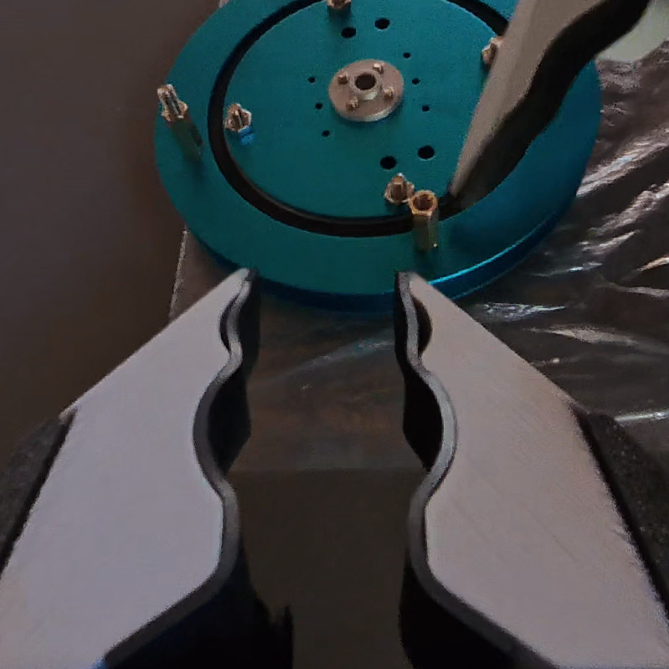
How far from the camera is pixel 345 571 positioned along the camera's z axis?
158mm

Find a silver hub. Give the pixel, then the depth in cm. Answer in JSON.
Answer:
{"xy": [365, 87], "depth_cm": 18.5}

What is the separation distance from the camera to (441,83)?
0.601ft

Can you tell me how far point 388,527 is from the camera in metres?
0.161

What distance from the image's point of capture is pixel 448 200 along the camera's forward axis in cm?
16.9

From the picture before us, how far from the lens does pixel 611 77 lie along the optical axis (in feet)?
0.684

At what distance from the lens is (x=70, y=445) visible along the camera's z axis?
0.089 metres

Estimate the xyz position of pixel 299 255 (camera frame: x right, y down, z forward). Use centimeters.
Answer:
(-0.8, -1.9, 16.7)

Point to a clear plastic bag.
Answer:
[664,217]

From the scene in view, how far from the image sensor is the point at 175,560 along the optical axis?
0.073 metres

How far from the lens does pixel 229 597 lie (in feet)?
0.230
